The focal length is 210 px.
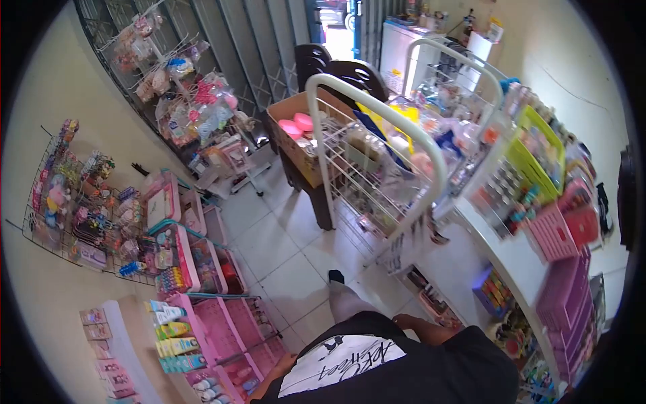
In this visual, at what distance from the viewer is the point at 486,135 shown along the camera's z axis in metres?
0.571

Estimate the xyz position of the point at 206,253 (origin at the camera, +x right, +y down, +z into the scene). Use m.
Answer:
(-0.686, 0.345, 1.108)

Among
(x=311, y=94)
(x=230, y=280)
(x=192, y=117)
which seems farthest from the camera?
(x=230, y=280)

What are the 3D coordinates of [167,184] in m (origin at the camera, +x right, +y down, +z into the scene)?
(-0.871, -0.074, 0.968)

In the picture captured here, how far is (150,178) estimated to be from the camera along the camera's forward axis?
3.014 feet

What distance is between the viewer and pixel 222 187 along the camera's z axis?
1.590m

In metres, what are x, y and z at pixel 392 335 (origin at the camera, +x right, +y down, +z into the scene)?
(0.212, 0.398, 0.473)

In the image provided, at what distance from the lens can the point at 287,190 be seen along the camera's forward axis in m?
1.712

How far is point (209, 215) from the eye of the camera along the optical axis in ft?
5.195

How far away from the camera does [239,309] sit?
3.321 feet

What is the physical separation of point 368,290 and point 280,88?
1.689m

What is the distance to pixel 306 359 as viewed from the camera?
33.1 centimetres

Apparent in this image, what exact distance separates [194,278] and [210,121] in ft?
2.309

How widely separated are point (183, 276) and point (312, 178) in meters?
0.770

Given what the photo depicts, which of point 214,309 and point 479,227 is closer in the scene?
point 479,227

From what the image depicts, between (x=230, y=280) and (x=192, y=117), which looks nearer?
(x=192, y=117)

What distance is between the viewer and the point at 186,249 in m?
0.827

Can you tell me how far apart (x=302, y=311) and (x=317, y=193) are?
818mm

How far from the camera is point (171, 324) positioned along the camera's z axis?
0.456m

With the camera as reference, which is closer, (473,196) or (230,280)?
(473,196)

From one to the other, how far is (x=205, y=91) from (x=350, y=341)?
106.9 cm

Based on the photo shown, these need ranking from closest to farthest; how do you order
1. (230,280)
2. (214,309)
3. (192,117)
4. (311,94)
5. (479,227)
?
1. (479,227)
2. (311,94)
3. (192,117)
4. (214,309)
5. (230,280)

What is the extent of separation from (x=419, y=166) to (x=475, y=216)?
182 mm
